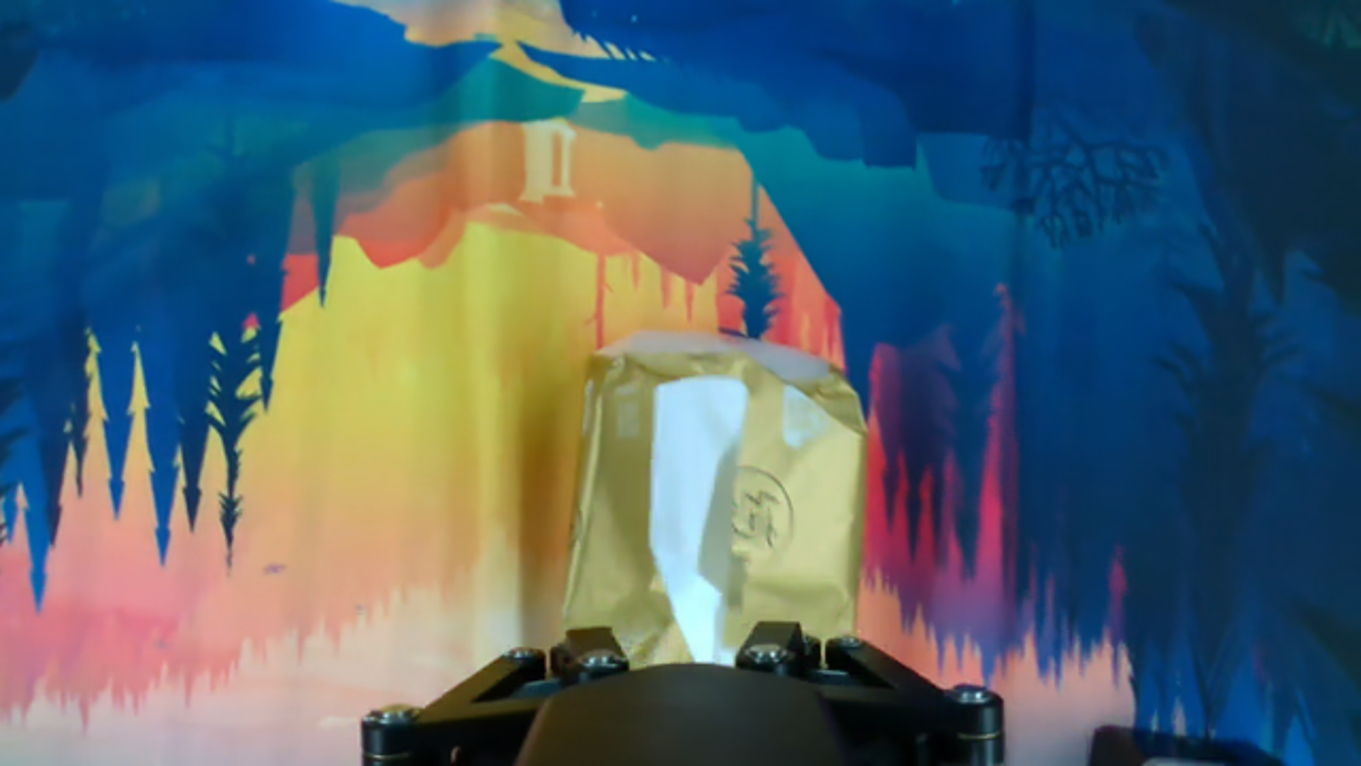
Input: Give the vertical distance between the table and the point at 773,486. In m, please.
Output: ~0.052 metres
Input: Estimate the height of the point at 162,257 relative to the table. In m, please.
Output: ~0.000 metres
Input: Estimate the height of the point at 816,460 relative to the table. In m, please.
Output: ~0.047 metres
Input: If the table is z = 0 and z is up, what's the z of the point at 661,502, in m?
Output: ~0.054 metres
